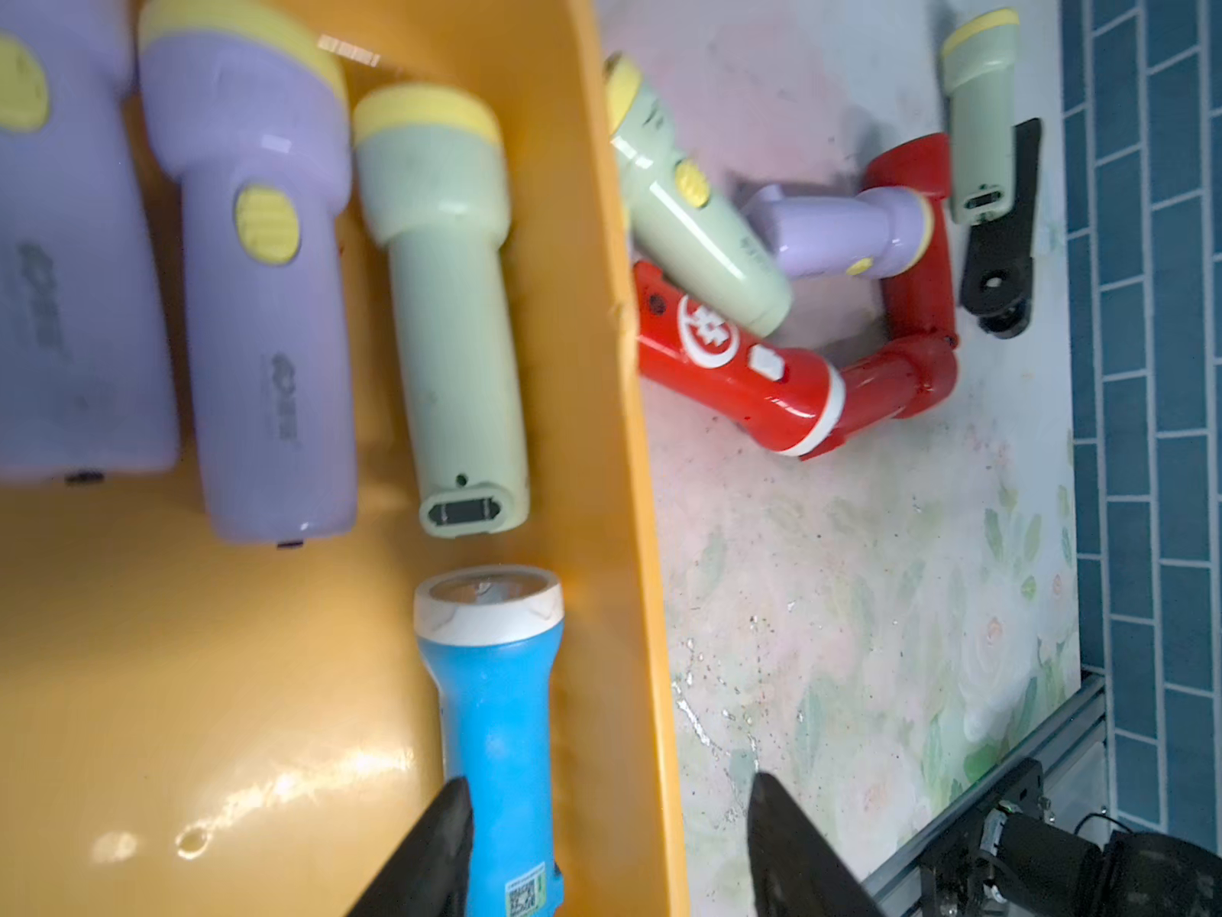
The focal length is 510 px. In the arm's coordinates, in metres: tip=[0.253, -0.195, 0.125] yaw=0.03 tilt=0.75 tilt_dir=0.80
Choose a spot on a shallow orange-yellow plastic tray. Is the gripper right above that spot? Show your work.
Shallow orange-yellow plastic tray: pixel (165, 701)
Where the gripper would land: (482, 678)
Gap right in the picture ~ -0.076 m
Gap up in the picture ~ -0.004 m
Picture right, in the arm's axes = (cos(yaw), sin(yaw)) = (cos(0.03), sin(0.03)) = (1.000, 0.030)
Picture up, in the arm's axes = (-sin(yaw), cos(yaw)) = (-0.030, 1.000)
Move = gap right * picture right + gap up * picture up = -0.076 * (1.000, 0.030) + (-0.004) * (-0.030, 1.000) = (-0.076, -0.006) m
Goal = tip + move = (0.253, -0.195) + (-0.076, -0.006) = (0.177, -0.201) m
Distance to move = sqrt((-0.076)**2 + (-0.006)**2) = 0.076 m
Lined up (within 0.02 m)? 0.076 >= 0.02, so no
